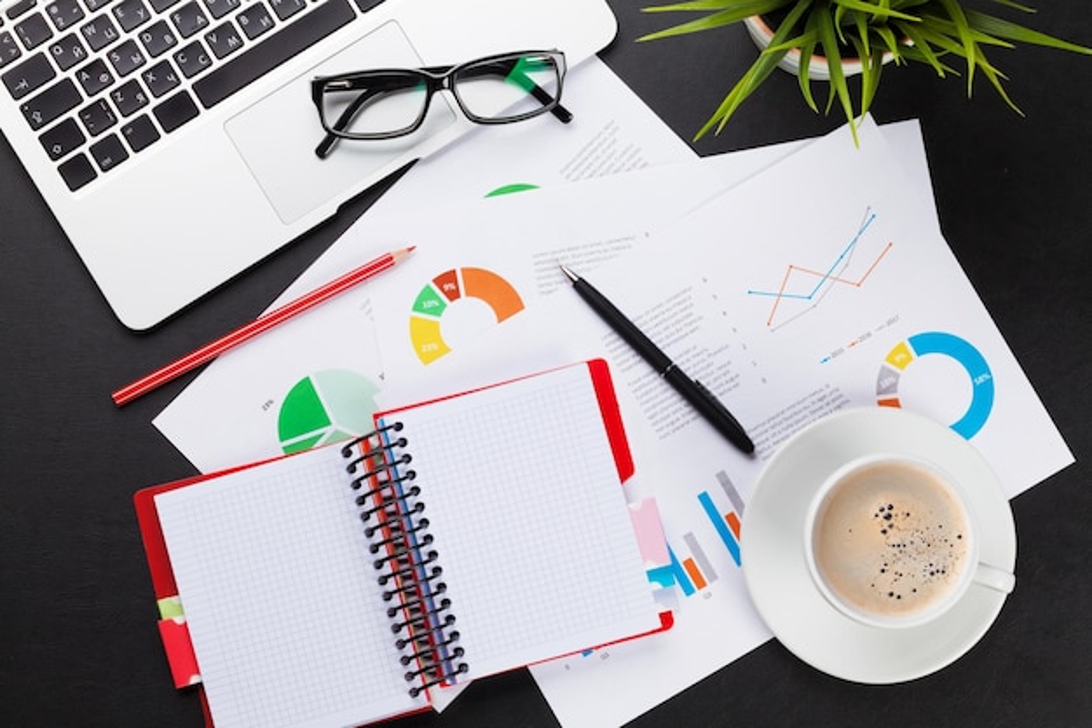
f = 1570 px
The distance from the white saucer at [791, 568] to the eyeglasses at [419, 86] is 31.6 centimetres.
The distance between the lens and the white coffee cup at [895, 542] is 78.9 centimetres.
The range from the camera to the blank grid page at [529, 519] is 80.8 centimetres.
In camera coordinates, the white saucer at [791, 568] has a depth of 80.8 centimetres.
